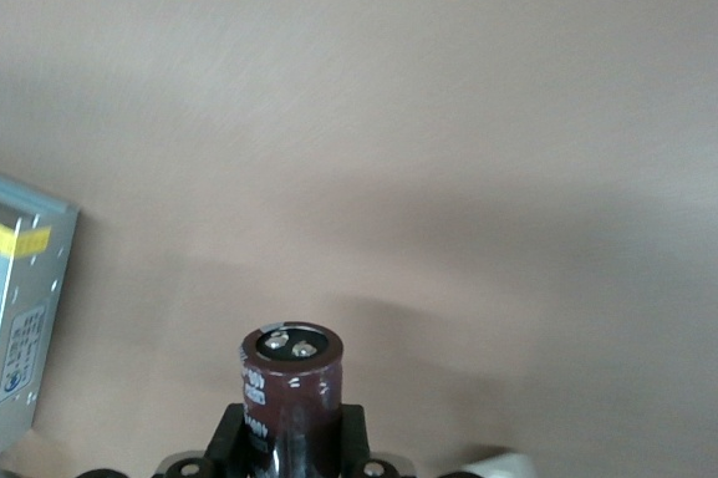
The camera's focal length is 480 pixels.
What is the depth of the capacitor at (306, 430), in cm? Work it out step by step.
Actual span: about 2.7 cm
Edges: (249, 430), (340, 430)
Apparent span = 340 - 249 = 91 px
Depth = focal length * actual span / apparent span = 480 * 2.7 / 91 = 14.2 cm
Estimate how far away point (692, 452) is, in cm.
21.3
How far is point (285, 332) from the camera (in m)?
0.15
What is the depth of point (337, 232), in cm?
21.1
